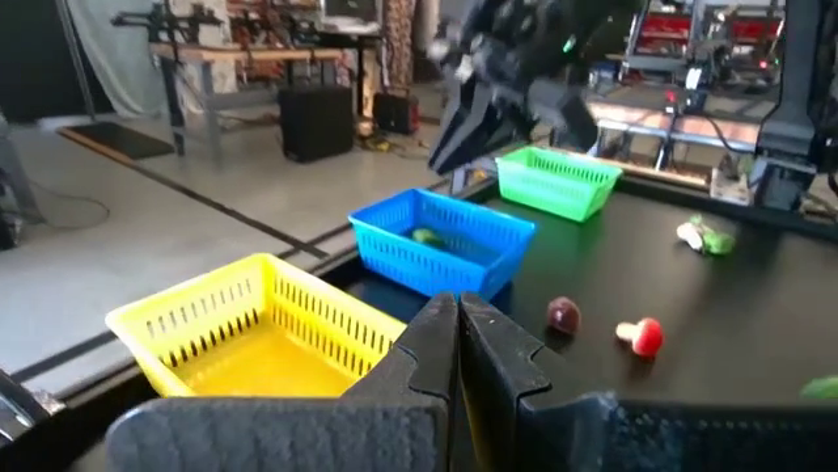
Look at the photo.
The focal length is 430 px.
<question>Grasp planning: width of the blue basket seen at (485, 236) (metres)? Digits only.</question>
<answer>0.160</answer>
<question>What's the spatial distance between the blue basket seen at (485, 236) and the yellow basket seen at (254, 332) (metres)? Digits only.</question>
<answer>0.241</answer>
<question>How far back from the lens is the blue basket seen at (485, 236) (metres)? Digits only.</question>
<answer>0.446</answer>
